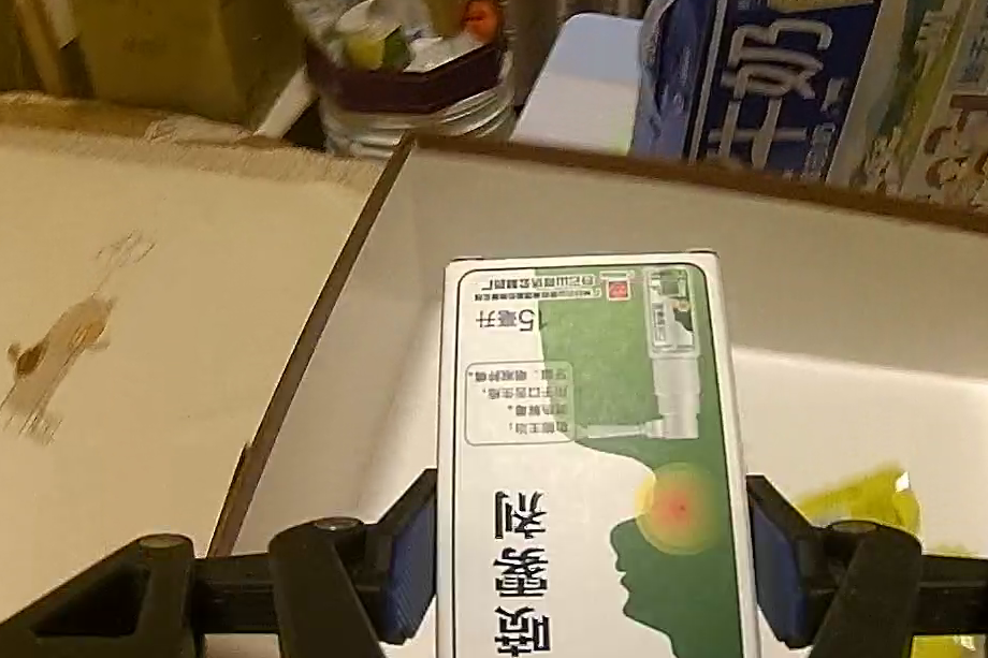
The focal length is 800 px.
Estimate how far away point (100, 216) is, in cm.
87.9
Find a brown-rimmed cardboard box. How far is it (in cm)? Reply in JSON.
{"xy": [918, 338], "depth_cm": 40.6}
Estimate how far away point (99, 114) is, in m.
1.019
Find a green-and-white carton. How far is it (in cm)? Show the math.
Pixel: (596, 566)
Opposite edges: (438, 492), (743, 484)
Size in the image = √((743 − 438)² + (492 − 484)²) = 305 px
True size ≈ 5.3 cm
Depth = focal length × true size / size in the image = 800 × 5.3 / 305 = 13.9 cm
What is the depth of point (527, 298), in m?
0.155
